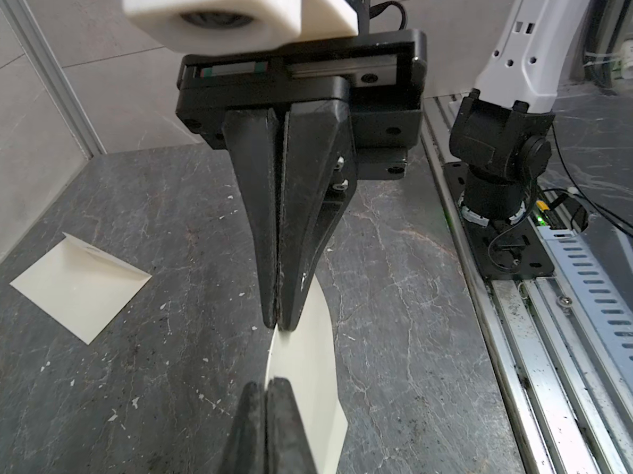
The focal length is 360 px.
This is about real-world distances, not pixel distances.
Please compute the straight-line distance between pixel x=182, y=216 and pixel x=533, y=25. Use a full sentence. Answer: The vector from pixel x=182, y=216 to pixel x=533, y=25 has a length of 49.8 cm.
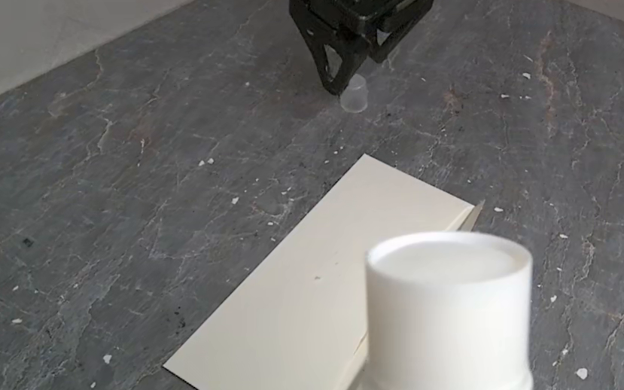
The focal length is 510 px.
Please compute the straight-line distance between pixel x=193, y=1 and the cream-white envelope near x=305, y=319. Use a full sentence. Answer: The vector from pixel x=193, y=1 to the cream-white envelope near x=305, y=319 has a length of 44.2 cm.
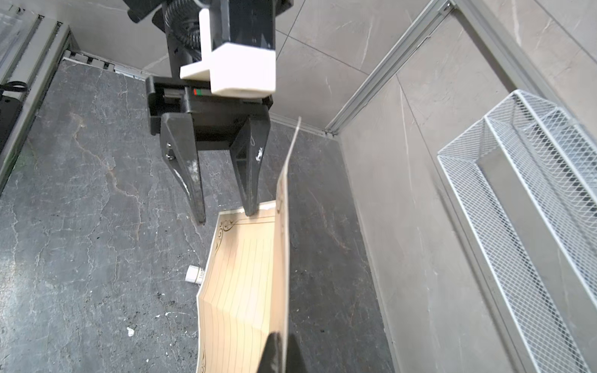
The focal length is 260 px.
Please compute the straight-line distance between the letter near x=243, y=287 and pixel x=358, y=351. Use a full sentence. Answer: The vector from the letter near x=243, y=287 to pixel x=358, y=351 has a length of 42.1 cm.
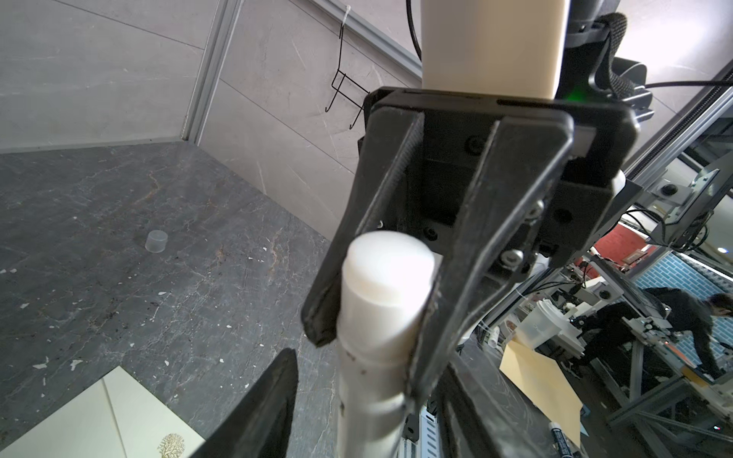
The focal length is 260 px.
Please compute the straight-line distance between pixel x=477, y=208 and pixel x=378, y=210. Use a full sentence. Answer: The vector from pixel x=477, y=208 to pixel x=378, y=210 has a length of 3.0 cm.
